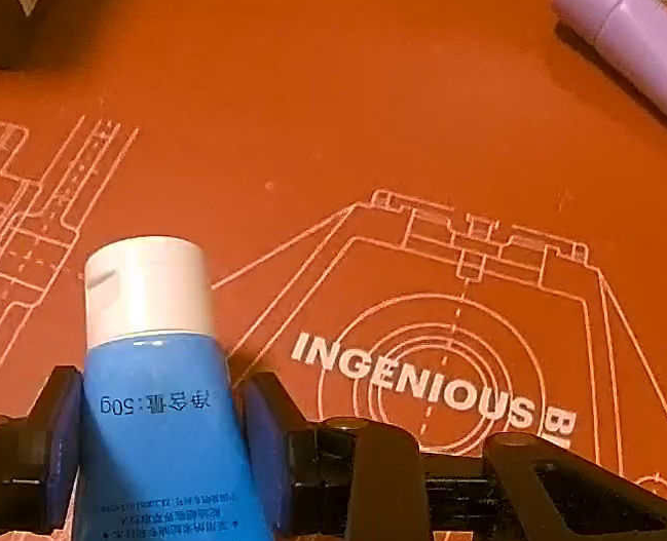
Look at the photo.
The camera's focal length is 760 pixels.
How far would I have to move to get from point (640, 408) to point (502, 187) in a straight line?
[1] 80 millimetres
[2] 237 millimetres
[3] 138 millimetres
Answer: 1
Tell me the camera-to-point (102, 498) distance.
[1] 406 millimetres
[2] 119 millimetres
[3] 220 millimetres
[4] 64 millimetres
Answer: 2
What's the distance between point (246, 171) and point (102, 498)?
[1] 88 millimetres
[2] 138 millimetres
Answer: 2
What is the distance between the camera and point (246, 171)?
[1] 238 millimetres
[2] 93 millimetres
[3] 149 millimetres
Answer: 1
